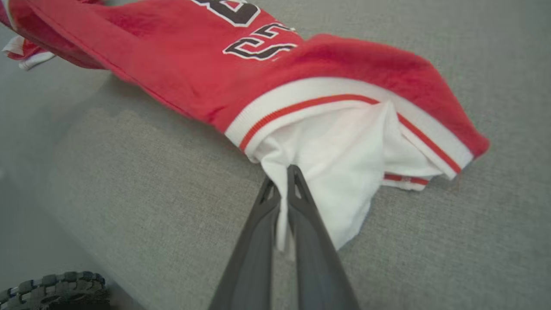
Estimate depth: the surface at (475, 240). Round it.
11 cm.
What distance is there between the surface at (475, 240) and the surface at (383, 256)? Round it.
5 cm.
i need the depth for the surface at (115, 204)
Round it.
19 cm.
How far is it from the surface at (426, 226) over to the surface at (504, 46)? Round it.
17 cm.
